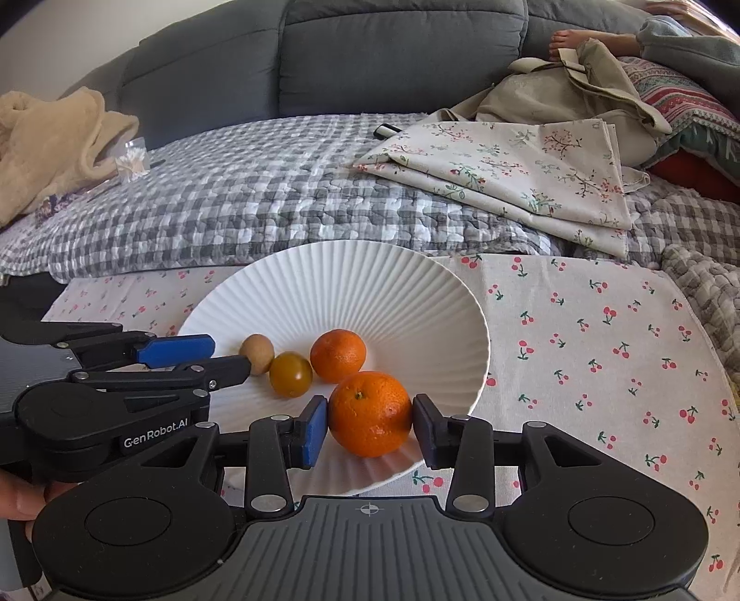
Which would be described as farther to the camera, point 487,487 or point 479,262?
point 479,262

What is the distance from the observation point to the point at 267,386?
22.7 centimetres

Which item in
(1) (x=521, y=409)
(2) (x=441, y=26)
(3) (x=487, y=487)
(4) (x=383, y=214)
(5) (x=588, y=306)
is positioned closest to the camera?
(3) (x=487, y=487)

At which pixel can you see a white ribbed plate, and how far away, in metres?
(370, 287), 0.270 metres

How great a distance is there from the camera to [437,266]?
0.254 metres

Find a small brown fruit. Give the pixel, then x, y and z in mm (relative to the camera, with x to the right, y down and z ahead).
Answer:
[257, 353], at (-74, 22, 217)

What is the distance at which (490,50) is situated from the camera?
531mm

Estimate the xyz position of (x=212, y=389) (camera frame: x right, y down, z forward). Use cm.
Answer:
(-8.4, 3.7, 16.9)

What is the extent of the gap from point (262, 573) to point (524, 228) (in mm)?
334

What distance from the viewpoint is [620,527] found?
4.1 cm

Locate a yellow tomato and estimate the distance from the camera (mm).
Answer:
[291, 373], 213 mm

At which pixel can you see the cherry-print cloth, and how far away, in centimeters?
(601,333), 23.0 centimeters

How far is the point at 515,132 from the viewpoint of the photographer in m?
0.397

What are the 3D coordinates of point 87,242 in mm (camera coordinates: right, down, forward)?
(-429, -118, 383)

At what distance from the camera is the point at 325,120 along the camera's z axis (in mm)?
628

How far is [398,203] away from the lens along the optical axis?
32.7 cm

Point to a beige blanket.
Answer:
(50,138)

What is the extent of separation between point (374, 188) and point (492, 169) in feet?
0.441

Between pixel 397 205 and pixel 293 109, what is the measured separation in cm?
58.1

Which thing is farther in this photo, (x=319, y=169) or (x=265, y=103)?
(x=265, y=103)

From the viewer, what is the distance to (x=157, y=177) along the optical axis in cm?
45.4

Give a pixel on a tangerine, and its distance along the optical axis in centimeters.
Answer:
(338, 354), 21.3 centimeters

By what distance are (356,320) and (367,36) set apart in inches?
27.69
